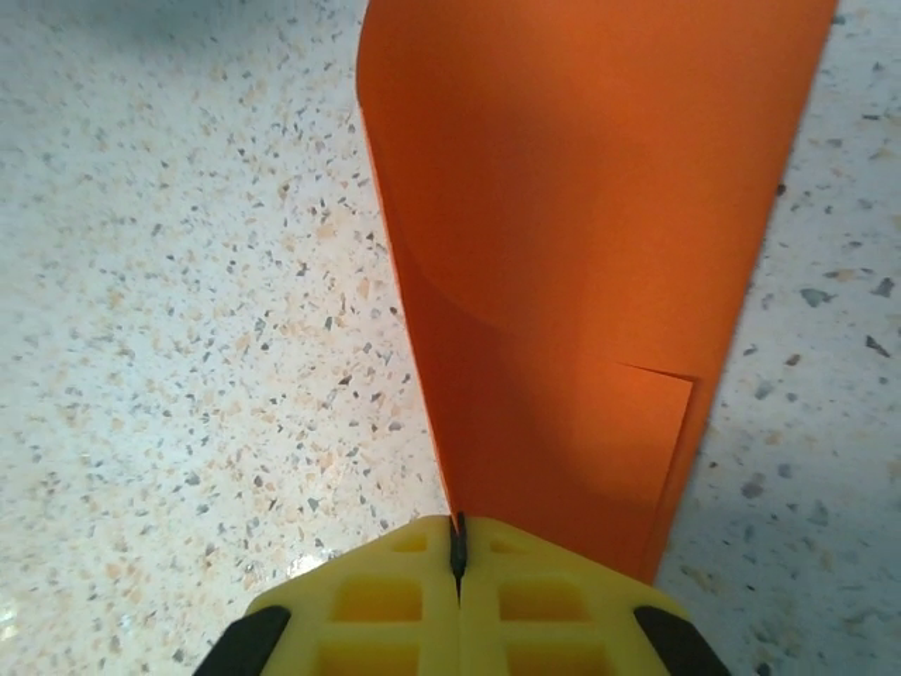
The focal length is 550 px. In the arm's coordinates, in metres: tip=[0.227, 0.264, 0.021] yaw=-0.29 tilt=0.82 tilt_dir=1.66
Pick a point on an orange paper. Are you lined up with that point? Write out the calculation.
Orange paper: pixel (580, 155)
Spot straight below the gripper: (488, 543)
Error right in the picture: about 0.024 m
Error up in the picture: about 0.076 m
Picture right, in the arm's axes = (cos(yaw), sin(yaw)) = (cos(-0.29), sin(-0.29)) = (0.958, -0.286)
Picture up, in the arm's axes = (-sin(yaw), cos(yaw)) = (0.286, 0.958)
Move = error right * picture right + error up * picture up = 0.024 * (0.958, -0.286) + 0.076 * (0.286, 0.958) = (0.045, 0.066) m
New position = tip + move = (0.227, 0.264) + (0.045, 0.066) = (0.272, 0.330) m
Distance to move = sqrt(0.045^2 + 0.066^2) = 0.080 m
Lined up (within 0.02 m)? 0.080 >= 0.02, so no
